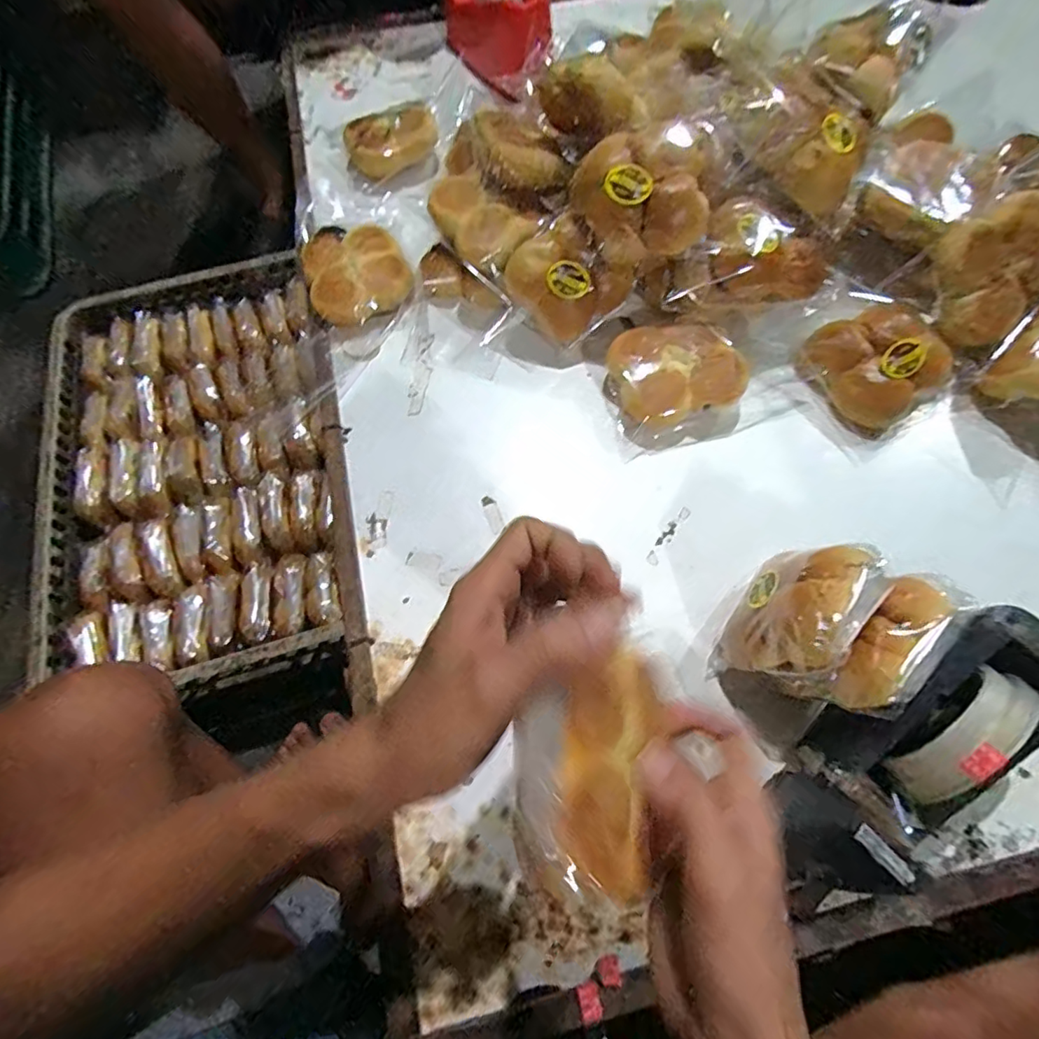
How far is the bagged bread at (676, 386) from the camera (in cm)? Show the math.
Edges: (603, 386), (747, 386)
Actual size ≈ 13.6 cm
Size in the image = 747 - 603 = 144 px
Focal length ≈ 550 px
Depth = focal length * actual size / size in the image = 550 * 13.6 / 144 = 51.9 cm
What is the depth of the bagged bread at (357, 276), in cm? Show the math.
Edges: (303, 276), (414, 276)
Actual size ≈ 11.8 cm
Size in the image = 414 - 303 = 111 px
Depth = focal length * actual size / size in the image = 550 * 11.8 / 111 = 58.5 cm
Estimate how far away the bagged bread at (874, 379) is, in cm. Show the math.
Edges: (826, 404), (923, 319)
Actual size ≈ 12.0 cm
Size in the image = sqrt((923 - 826)^2 + (404 - 319)^2) = 129 px
Depth = focal length * actual size / size in the image = 550 * 12.0 / 129 = 51.2 cm
